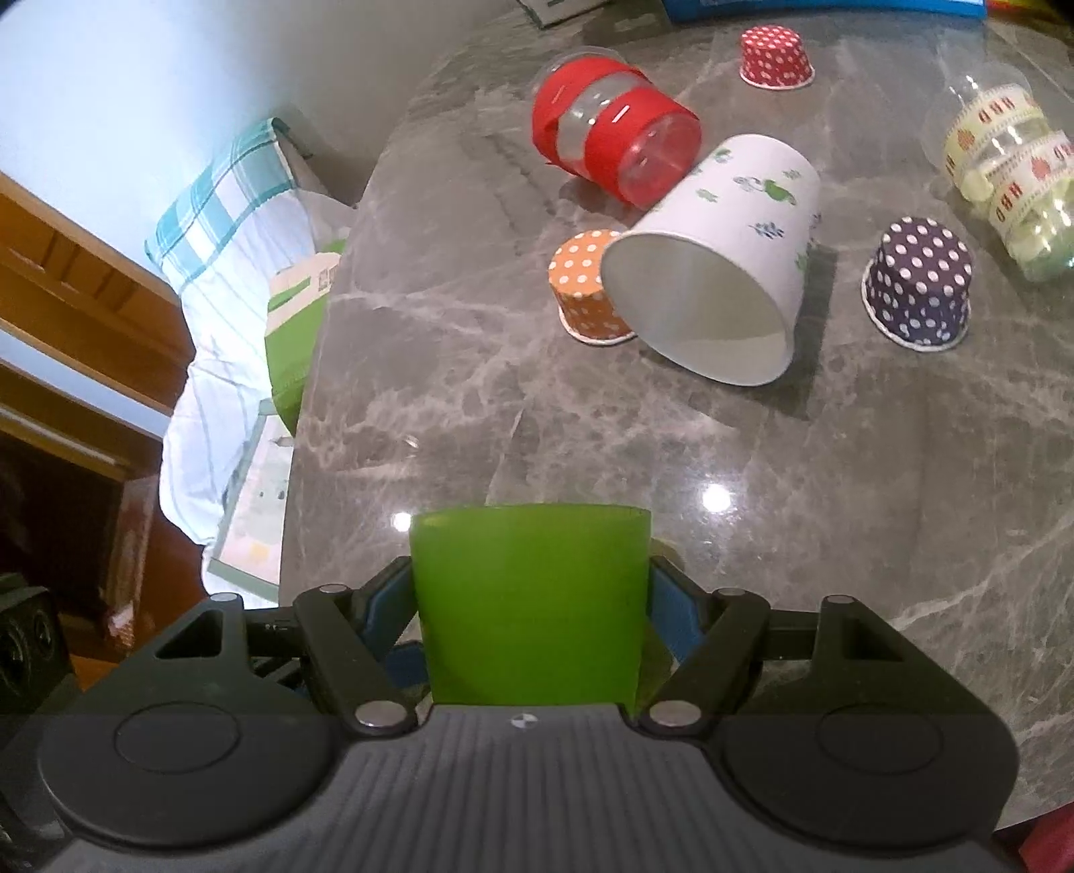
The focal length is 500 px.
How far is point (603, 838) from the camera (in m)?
0.036
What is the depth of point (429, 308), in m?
0.272
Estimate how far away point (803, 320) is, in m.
0.171
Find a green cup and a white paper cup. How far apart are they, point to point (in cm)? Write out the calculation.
Green cup: pixel (531, 598), depth ~ 10.4 cm
White paper cup: pixel (706, 277), depth ~ 13.5 cm
Offset across the image ~ 9.7 cm
Depth offset = 13.5 - 10.4 = 3.1 cm
Total distance = sqrt(offset across the image**2 + depth offset**2) = sqrt(9.7**2 + 3.1**2) = 10.2 cm
